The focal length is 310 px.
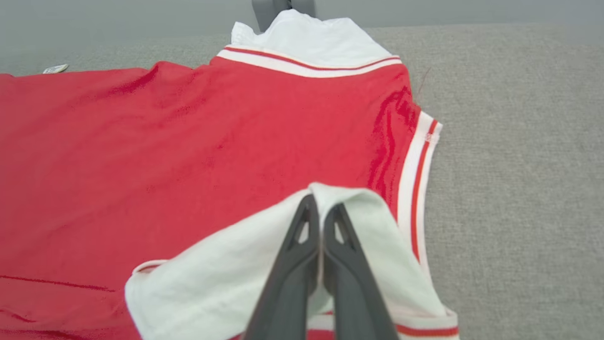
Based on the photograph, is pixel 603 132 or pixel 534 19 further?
pixel 534 19

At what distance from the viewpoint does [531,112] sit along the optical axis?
0.212m

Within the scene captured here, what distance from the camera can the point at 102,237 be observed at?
8.17 inches

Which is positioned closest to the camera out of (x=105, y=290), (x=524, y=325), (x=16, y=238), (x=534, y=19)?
(x=524, y=325)

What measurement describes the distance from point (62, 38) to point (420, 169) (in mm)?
807

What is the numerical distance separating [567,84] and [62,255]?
1.256 ft

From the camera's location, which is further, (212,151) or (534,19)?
(534,19)

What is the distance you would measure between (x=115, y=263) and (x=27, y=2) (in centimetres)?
70.0

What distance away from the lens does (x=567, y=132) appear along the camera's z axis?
200 mm

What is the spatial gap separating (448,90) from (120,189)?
0.254 m

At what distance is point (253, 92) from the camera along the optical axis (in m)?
0.254

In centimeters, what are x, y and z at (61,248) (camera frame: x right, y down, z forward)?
(-16.0, 5.2, 20.8)

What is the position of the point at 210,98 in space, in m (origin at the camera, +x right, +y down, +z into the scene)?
(-0.074, -0.058, 0.259)

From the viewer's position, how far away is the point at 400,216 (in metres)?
0.181

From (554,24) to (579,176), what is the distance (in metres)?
0.168

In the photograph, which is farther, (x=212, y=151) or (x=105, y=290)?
(x=212, y=151)

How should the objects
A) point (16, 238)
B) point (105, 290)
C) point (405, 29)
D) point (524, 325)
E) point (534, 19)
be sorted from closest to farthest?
1. point (524, 325)
2. point (105, 290)
3. point (16, 238)
4. point (405, 29)
5. point (534, 19)

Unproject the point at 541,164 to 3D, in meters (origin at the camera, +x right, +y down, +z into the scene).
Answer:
(0.159, -0.004, 0.190)

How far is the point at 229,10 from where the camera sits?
0.584 meters

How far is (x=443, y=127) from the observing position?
0.214 m

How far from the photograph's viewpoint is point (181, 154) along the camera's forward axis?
0.234m

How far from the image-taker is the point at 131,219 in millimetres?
212

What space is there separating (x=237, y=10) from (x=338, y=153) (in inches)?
19.09
